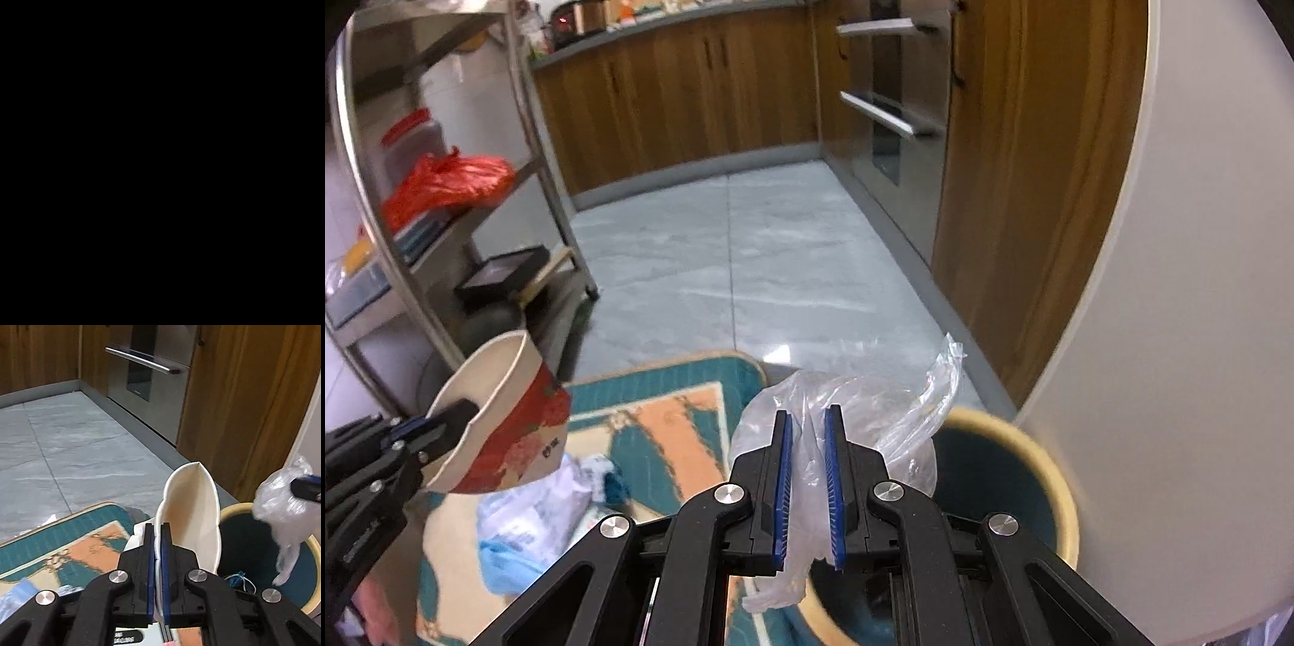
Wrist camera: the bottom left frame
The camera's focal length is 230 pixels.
Comparing the flattened white paper cup @ <192, 515> with the steel oven @ <154, 339>, the object at greater depth is the steel oven.
Point <9, 422> sits 1119 millimetres from the camera.
Of the round bin @ <318, 568> and the pale blue wrapper @ <7, 604>, the shallower in depth is the pale blue wrapper.
As far as I can tell, point <262, 608> is 63 millimetres from the camera.
In camera coordinates, point <26, 378> has a depth of 1242 millimetres.
Of point <65, 339> and point <94, 487>, the shallower in depth is point <94, 487>.
The distance from the camera to point <109, 406> minus the distance to point <123, 471> comes out to 329 millimetres.
The segment joining the round bin @ <318, 568> and the flattened white paper cup @ <192, 515> has a length of 381 millimetres.
